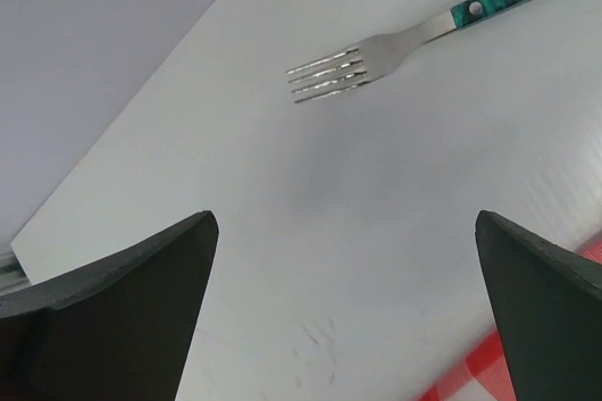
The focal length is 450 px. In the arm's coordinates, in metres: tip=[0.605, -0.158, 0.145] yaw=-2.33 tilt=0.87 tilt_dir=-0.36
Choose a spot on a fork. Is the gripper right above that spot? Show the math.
Fork: at (377, 56)
Going straight down, the gripper lands at: (419, 192)
Error right in the image ≈ -0.023 m
Error up in the image ≈ 0.077 m
Image right, in the arm's axes = (cos(yaw), sin(yaw)) = (cos(-2.33), sin(-2.33)) = (-0.688, -0.725)
Image up, in the arm's axes = (-sin(yaw), cos(yaw)) = (0.725, -0.688)
Move = error right * image right + error up * image up = -0.023 * (-0.688, -0.725) + 0.077 * (0.725, -0.688) = (0.072, -0.036) m
New position = tip + move = (0.605, -0.158) + (0.072, -0.036) = (0.677, -0.194) m
Length of the move = sqrt(0.072^2 + (-0.036)^2) = 0.080 m
Lined up (within 0.02 m)? 0.080 >= 0.02, so no
